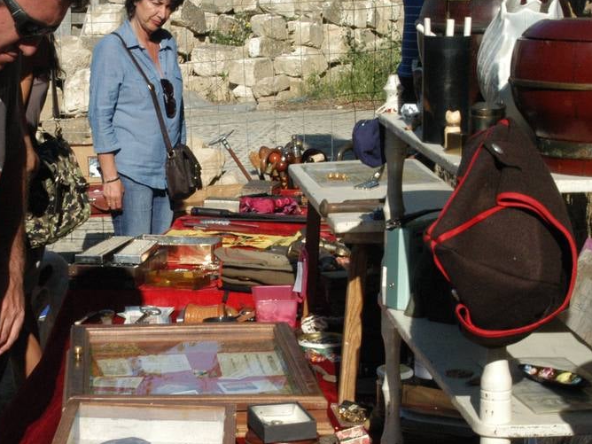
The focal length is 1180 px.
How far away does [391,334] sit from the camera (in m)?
3.21

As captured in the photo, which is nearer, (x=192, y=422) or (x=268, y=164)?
(x=192, y=422)

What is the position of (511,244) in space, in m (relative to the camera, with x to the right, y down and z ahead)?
(0.37, 0.04, 2.02)

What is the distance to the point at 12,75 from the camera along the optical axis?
256cm

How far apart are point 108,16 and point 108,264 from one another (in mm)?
13415

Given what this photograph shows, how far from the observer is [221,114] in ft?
52.2

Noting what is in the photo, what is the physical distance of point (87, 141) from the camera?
9.14m

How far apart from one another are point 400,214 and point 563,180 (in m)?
1.14

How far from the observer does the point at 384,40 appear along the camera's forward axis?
17.4 meters

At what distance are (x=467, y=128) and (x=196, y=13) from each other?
16451 millimetres

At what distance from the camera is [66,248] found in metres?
7.94

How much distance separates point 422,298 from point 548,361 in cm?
42

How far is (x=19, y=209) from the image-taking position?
2.81 metres

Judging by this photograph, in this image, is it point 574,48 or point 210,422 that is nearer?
point 574,48

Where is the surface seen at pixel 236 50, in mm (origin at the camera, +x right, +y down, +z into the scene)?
(-899, -2567, 17759)

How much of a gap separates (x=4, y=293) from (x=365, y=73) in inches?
545

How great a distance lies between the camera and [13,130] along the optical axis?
8.65 feet

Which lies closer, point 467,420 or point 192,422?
point 467,420

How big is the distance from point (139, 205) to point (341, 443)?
113 inches

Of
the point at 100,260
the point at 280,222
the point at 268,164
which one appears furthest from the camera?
the point at 268,164

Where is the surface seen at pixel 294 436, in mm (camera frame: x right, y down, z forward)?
(-4, 601, 3268)

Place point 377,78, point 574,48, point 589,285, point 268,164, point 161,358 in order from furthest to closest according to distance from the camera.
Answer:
point 377,78 > point 268,164 > point 161,358 > point 589,285 > point 574,48

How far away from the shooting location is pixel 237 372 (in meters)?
3.82
